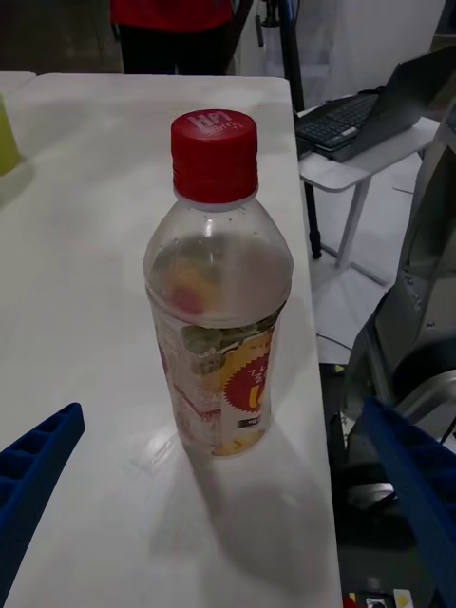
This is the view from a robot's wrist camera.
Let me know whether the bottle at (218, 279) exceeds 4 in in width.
nope

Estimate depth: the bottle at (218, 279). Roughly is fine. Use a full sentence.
Along the camera's viewing axis, the bottle at (218, 279) is 6 in out.

